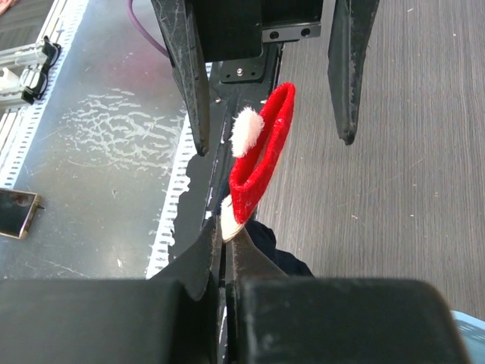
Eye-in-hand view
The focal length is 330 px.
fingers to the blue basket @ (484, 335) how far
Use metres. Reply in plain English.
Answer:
The separation between the fingertips and the blue basket @ (484, 335) measures 0.234 metres.
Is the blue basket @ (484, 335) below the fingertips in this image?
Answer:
Yes.
